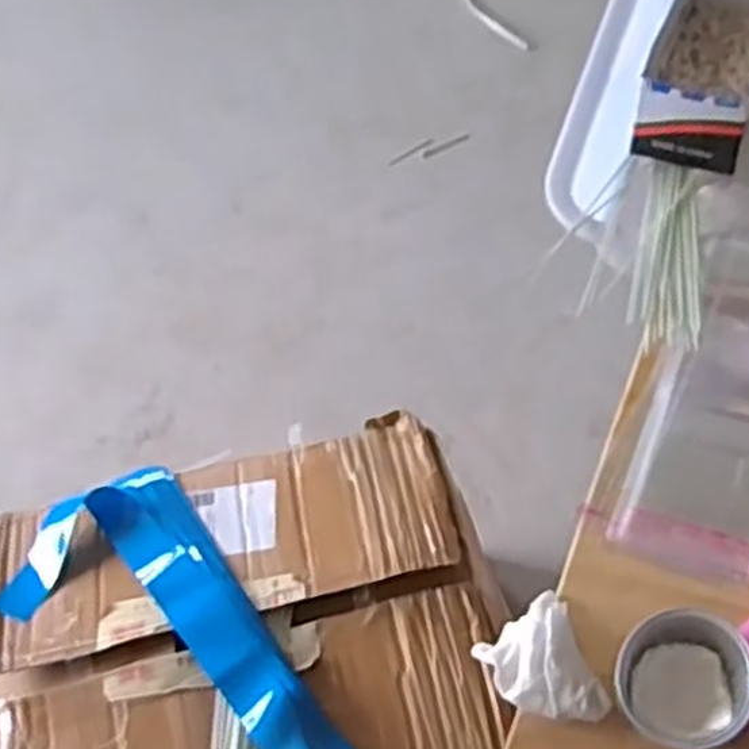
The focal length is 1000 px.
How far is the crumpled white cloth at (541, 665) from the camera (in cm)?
60.9
